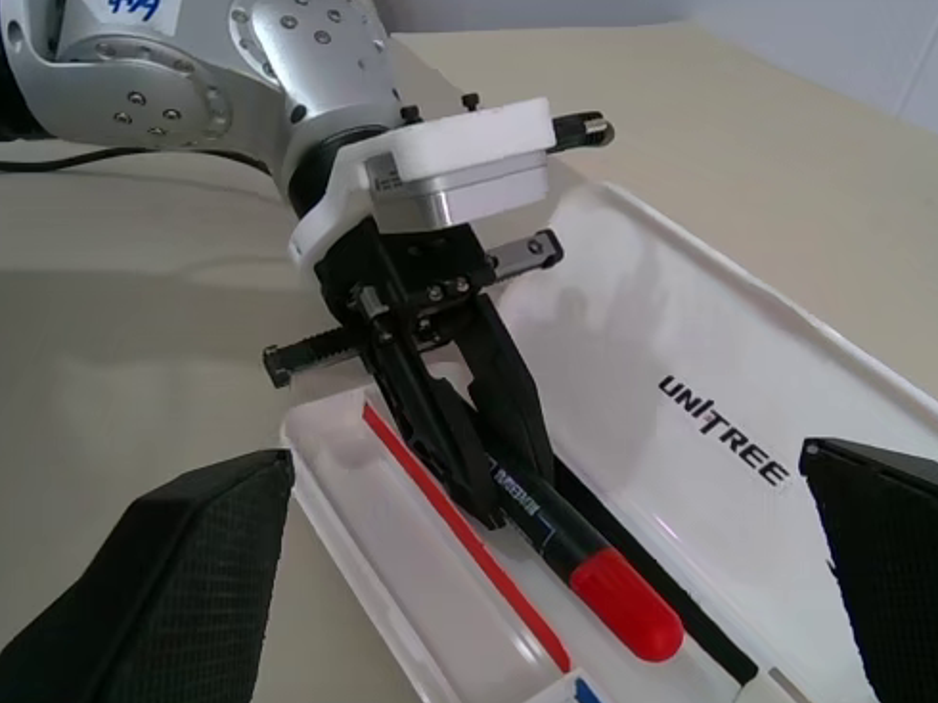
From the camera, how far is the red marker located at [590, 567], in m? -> Approximately 0.236 m.
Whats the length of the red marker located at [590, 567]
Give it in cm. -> Approximately 8.2 cm.
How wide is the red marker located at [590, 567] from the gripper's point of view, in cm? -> Approximately 1.9 cm.
